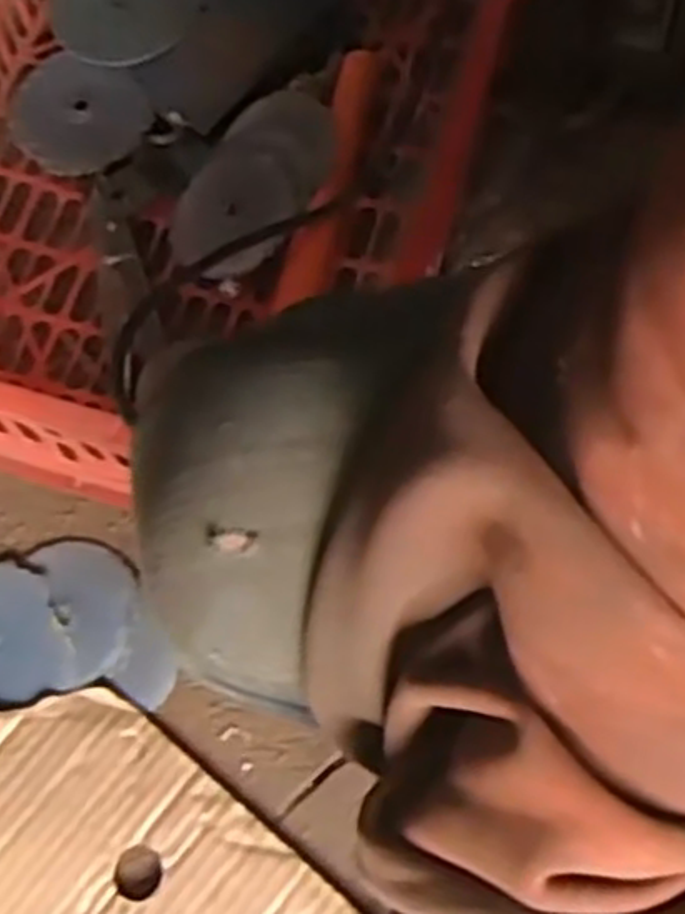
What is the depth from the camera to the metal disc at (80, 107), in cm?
65.0
